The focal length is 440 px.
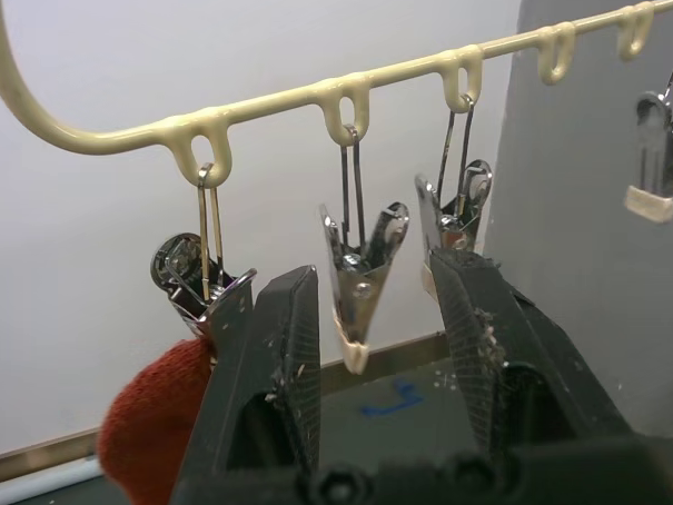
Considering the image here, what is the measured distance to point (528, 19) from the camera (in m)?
0.81

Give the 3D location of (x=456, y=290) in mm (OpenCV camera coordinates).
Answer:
(23, 7, 84)

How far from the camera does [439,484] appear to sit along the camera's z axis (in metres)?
0.05

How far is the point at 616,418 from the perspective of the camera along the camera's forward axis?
6.2cm

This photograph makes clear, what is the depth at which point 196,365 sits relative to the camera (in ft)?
0.41

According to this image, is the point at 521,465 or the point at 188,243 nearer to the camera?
the point at 521,465

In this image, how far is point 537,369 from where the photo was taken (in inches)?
2.56

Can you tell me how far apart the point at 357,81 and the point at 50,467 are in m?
1.13

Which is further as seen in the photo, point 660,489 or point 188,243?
point 188,243

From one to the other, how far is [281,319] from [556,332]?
0.05 m

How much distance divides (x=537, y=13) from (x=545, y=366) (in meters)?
0.92

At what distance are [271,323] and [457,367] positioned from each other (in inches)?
1.46

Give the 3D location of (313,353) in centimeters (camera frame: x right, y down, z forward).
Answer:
(-0.5, 2.1, 9.1)

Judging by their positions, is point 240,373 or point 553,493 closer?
point 553,493

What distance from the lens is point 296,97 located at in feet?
0.52

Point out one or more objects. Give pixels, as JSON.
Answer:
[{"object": "clips", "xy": [359, 271]}]

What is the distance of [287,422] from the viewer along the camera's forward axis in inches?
2.65

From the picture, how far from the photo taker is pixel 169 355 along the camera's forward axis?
129 millimetres
